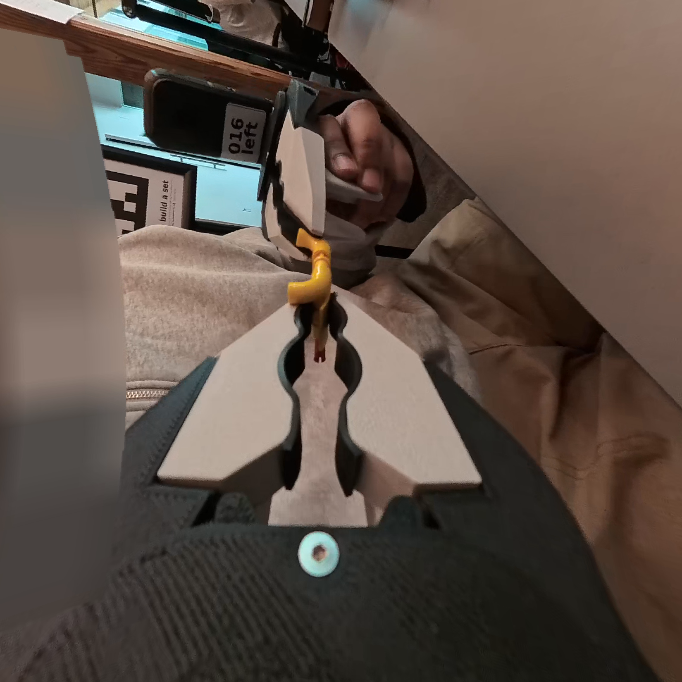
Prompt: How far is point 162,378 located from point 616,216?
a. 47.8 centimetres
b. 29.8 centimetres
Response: b.

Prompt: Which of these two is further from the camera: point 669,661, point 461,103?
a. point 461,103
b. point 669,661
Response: a.

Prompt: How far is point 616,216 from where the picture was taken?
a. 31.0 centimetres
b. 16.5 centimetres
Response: b.

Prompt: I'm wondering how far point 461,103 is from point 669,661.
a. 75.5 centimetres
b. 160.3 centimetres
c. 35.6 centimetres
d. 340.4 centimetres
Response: c.

